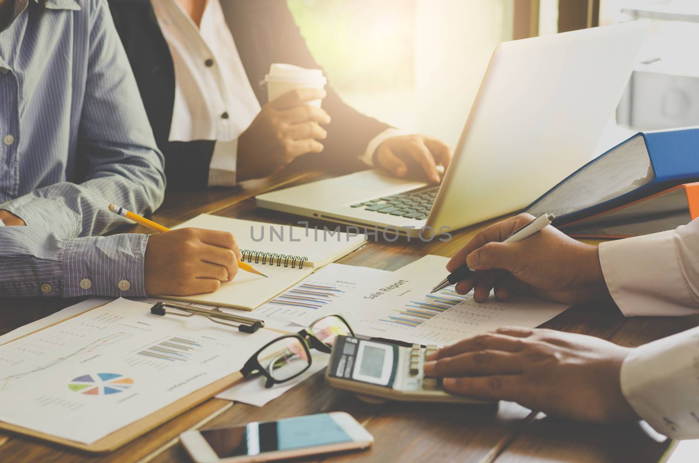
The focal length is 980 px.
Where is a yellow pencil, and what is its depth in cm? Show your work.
Position in the image: (162, 229)
Edge pixels: (109, 205), (265, 275)
Apparent span = sqrt((265 - 109)^2 + (275 - 205)^2) = 171 px
Actual span ≈ 17.4 cm
Distance = focal length * actual span / apparent span = 980 * 17.4 / 171 = 99.7 cm
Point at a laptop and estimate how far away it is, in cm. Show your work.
Position in the image: (496, 138)
Edge pixels: (266, 208), (646, 31)
Apparent span = sqrt((646 - 266)^2 + (208 - 31)^2) = 419 px
Actual span ≈ 45.9 cm
Distance = focal length * actual span / apparent span = 980 * 45.9 / 419 = 107.4 cm
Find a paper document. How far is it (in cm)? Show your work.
Position in the image: (437, 310)
Edge pixels: (342, 303), (567, 308)
Apparent span = sqrt((567 - 342)^2 + (308 - 303)^2) = 225 px
Actual span ≈ 20.2 cm
Distance = focal length * actual span / apparent span = 980 * 20.2 / 225 = 88.0 cm
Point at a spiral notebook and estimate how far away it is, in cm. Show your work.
Position in the image: (271, 259)
Edge pixels: (160, 296), (363, 236)
Apparent span = sqrt((363 - 160)^2 + (296 - 236)^2) = 212 px
Actual span ≈ 21.9 cm
Distance = focal length * actual span / apparent span = 980 * 21.9 / 212 = 101.2 cm
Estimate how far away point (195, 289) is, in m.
0.916
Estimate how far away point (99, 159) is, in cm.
126.3
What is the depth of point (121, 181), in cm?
118.1
